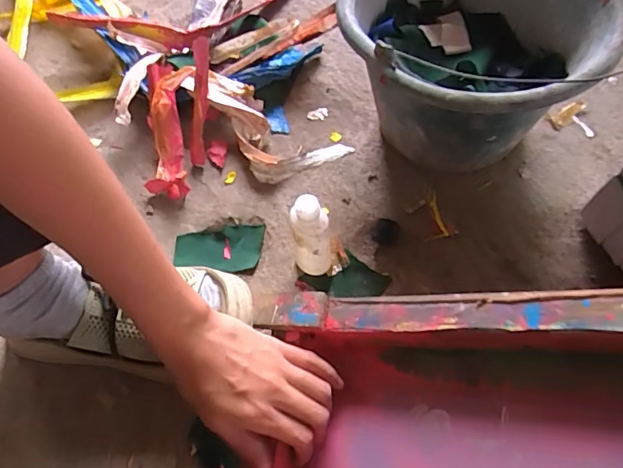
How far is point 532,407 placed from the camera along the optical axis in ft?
1.011

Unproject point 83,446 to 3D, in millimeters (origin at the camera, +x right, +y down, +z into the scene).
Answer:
(-193, 180, 391)

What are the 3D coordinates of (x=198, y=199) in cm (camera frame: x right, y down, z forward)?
(-12.6, -3.8, 51.5)

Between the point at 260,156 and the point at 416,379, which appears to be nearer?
the point at 416,379

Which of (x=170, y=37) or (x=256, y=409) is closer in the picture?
(x=256, y=409)

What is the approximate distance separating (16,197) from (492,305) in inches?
11.89

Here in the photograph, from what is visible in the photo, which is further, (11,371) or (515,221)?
(515,221)

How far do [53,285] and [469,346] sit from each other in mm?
316

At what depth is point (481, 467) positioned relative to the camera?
0.308 m

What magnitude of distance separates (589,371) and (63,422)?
1.366 ft

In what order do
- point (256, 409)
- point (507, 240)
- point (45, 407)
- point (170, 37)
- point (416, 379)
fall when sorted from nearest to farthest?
point (256, 409), point (416, 379), point (45, 407), point (507, 240), point (170, 37)

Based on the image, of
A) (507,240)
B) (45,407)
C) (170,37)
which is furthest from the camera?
(170,37)

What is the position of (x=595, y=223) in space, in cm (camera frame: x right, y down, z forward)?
(27.6, -1.1, 44.8)

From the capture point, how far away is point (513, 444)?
0.999 ft

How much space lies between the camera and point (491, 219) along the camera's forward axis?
0.477 metres

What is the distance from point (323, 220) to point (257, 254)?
0.362ft

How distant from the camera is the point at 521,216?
478 mm

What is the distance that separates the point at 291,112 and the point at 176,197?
7.02 inches

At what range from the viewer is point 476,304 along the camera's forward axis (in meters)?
0.325

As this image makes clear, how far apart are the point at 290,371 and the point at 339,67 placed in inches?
16.54

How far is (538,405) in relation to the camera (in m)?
0.307

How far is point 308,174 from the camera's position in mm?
526

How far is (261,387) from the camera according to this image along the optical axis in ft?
1.050
